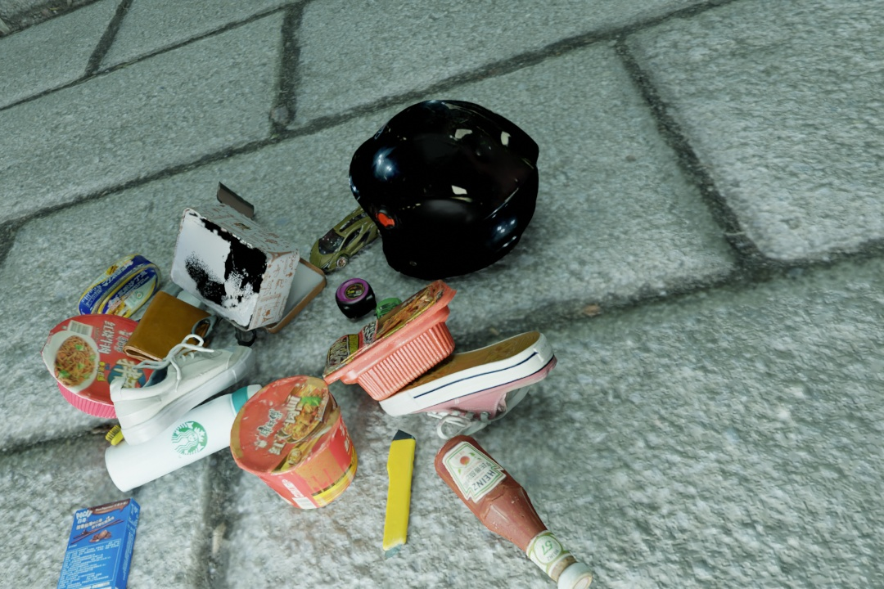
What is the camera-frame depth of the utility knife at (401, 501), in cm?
86.5
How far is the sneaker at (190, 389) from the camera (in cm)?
101.1
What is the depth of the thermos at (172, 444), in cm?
99.9
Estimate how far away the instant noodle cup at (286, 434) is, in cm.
89.7
